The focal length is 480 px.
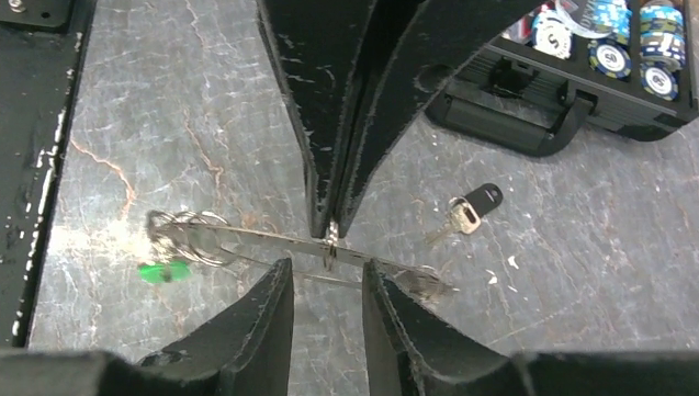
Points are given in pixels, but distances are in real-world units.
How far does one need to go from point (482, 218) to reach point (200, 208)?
22.7cm

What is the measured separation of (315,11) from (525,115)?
1.311 ft

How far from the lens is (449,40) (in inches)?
3.64

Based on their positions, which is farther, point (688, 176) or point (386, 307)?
point (688, 176)

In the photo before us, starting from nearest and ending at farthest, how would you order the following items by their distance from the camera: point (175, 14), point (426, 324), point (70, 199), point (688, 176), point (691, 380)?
point (691, 380) < point (426, 324) < point (70, 199) < point (175, 14) < point (688, 176)

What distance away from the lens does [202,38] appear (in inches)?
15.79

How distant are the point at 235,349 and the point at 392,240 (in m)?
0.301

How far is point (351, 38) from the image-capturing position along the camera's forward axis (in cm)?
9.0

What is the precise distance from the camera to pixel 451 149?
16.39 inches

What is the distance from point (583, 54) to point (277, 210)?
29.0 centimetres

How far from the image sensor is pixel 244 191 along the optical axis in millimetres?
360

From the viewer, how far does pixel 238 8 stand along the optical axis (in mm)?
421

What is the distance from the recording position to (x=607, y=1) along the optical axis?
42.5 centimetres

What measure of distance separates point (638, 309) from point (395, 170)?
0.235 m

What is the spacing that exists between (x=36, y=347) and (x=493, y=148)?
0.381 metres

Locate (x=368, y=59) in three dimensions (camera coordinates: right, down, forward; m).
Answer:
(0.004, -0.030, 0.103)

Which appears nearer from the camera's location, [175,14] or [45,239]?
[45,239]

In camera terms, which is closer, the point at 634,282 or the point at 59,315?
the point at 59,315

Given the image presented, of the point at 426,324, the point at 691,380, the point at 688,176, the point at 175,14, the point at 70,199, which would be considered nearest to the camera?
the point at 691,380

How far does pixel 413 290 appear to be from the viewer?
0.362 m

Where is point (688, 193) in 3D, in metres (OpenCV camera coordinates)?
(0.321, -0.004, 0.459)

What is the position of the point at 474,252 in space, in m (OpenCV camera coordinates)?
(0.101, 0.045, 0.386)

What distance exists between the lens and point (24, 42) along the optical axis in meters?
0.362
